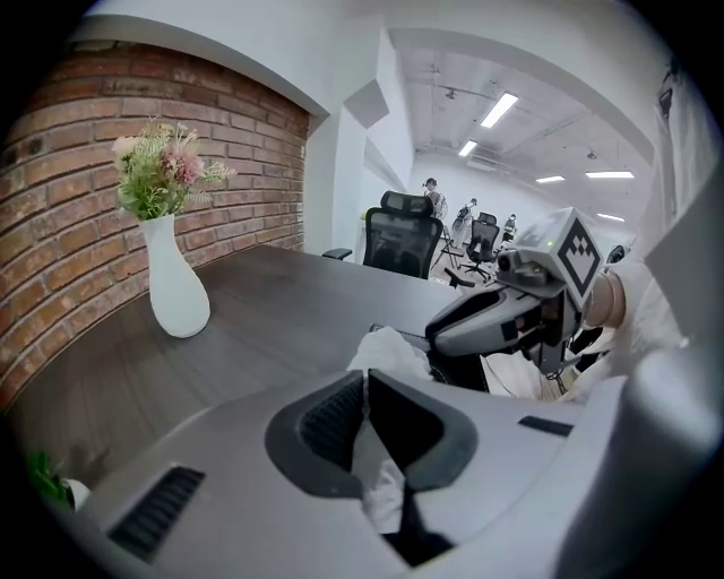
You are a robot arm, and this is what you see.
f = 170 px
[request] Depth comparison between pixel (320, 355) and pixel (422, 340): which is farther?
[reply] pixel (320, 355)
[request] What's the range from the camera to pixel (290, 218)?
[reply] 0.836 m
[request] What's the camera's distance to pixel (283, 353)?
[reply] 0.242 m
[request] Please tell me the depth of pixel (378, 249) as seen from the camera.
[reply] 1.125 m
[request] Under 0.12 m from the camera, pixel (225, 363)? (yes/no)
[reply] no
[request] Report the depth value at pixel (460, 193).
[reply] 4.016 m
